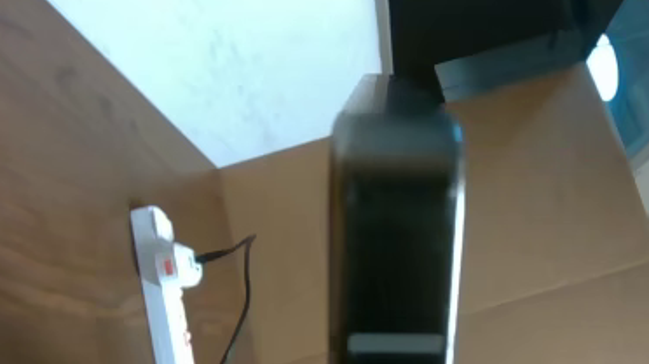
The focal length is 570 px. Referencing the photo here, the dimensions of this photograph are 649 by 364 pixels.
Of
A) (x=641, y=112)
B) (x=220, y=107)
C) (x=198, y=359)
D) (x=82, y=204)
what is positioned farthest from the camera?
(x=641, y=112)

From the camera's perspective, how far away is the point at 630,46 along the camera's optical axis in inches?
118.02

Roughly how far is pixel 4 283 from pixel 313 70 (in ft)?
1.900

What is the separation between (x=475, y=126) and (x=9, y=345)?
88.3cm

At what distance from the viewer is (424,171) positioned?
0.177ft

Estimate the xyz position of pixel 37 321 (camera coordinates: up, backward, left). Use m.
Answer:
(-0.112, -0.463, 0.227)

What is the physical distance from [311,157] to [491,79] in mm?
387

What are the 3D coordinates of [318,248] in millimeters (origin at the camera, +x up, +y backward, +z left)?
(-131, -1114, 10)

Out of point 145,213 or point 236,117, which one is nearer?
point 145,213

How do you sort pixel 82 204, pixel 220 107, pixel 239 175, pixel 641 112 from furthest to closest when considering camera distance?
pixel 641 112
pixel 239 175
pixel 220 107
pixel 82 204

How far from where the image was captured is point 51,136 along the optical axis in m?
0.574

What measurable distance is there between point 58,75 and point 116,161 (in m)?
0.120

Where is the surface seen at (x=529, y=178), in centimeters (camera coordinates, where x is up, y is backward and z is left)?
(0.7, -105.0, -39.0)

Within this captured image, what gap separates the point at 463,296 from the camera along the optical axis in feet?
3.330

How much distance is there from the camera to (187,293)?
0.801 meters

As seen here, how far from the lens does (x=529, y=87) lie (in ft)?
3.591

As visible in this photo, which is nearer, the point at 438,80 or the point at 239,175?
the point at 438,80

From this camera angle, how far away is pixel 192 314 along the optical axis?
0.801 metres

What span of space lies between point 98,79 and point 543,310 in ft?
2.618

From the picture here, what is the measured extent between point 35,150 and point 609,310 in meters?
0.913

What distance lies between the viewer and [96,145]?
0.667m

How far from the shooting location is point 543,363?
95.5cm

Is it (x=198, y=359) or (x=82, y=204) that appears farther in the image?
(x=198, y=359)
